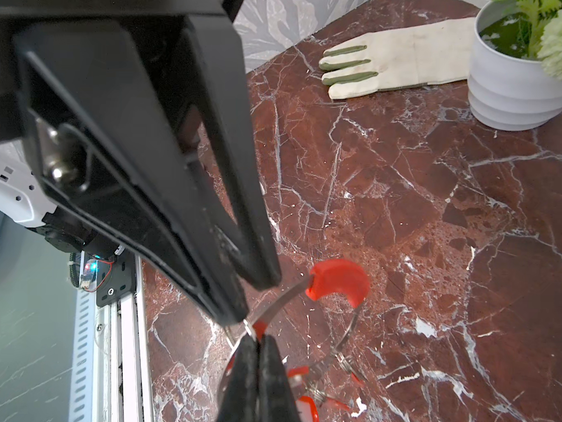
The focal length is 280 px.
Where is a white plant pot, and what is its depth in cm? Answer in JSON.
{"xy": [515, 96], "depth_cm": 31.0}
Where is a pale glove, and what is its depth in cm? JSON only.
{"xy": [422, 55], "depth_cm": 46.4}
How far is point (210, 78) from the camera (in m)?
0.080
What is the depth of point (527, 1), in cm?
26.7
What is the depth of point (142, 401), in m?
0.363
